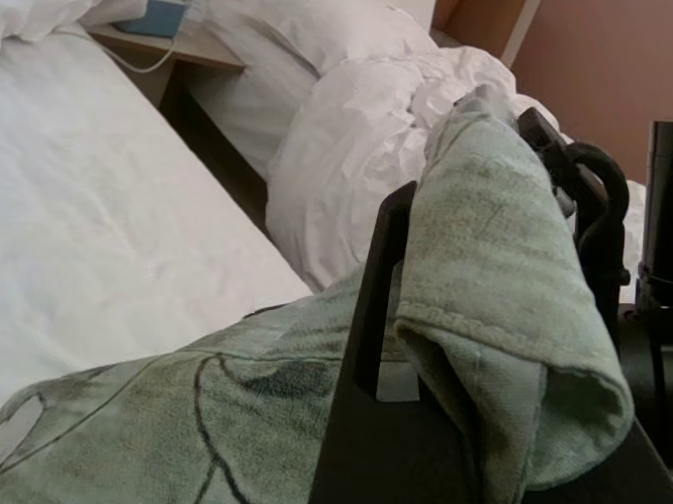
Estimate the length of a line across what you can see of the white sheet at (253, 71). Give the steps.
Real size ≈ 27.0 cm
Endpoints: (210, 118), (280, 43)
Size in the image = √((280 − 210)² + (118 − 43)²) = 103 px
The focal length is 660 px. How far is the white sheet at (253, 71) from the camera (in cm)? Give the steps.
Depth = focal length × real size ÷ size in the image = 660 × 27.0 ÷ 103 = 173.0 cm
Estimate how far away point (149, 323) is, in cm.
58.5
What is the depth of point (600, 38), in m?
2.342
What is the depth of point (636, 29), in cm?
226.0
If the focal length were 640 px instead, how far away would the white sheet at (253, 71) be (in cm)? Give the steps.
Depth = focal length × real size ÷ size in the image = 640 × 27.0 ÷ 103 = 167.8 cm
